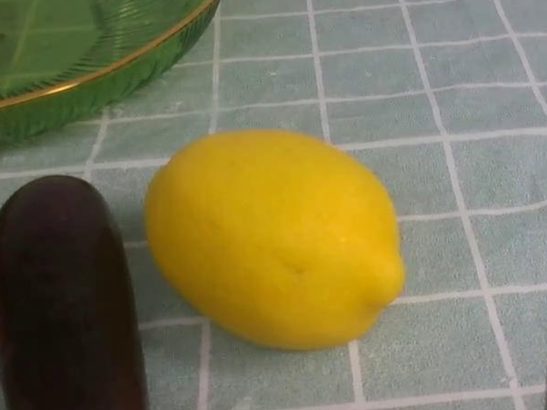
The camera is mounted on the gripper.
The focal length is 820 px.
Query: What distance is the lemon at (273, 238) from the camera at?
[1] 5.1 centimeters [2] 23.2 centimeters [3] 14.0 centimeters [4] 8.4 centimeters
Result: 2
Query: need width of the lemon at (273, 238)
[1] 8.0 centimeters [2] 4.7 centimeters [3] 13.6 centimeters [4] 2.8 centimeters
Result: 1
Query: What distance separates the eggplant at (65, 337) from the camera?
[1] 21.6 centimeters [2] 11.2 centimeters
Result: 1
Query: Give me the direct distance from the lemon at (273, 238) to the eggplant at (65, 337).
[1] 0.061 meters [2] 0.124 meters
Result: 1
